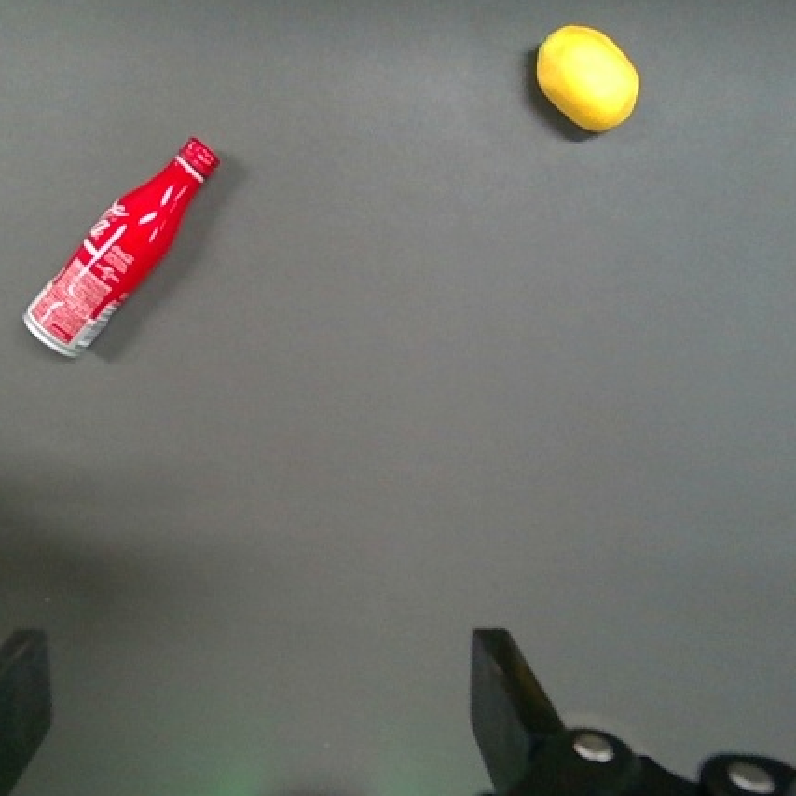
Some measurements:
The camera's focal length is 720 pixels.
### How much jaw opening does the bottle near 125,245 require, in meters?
0.05 m

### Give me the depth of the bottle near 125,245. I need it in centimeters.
52 cm

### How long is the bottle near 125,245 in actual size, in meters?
0.19 m

